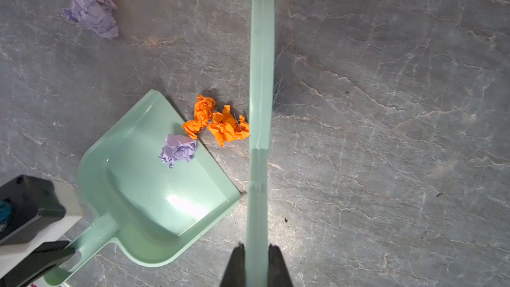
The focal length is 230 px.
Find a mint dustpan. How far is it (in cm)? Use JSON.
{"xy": [140, 211], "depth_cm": 28.5}
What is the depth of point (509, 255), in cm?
20.5
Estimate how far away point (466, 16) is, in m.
0.189
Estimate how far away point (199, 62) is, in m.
0.245
